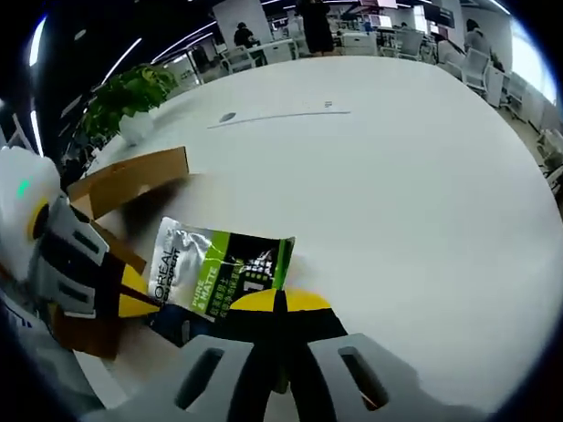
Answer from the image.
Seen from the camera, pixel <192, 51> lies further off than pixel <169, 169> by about 3425mm.
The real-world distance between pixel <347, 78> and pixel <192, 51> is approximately 6023mm.
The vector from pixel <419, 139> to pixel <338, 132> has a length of 115mm.
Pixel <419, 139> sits 194mm from the camera.
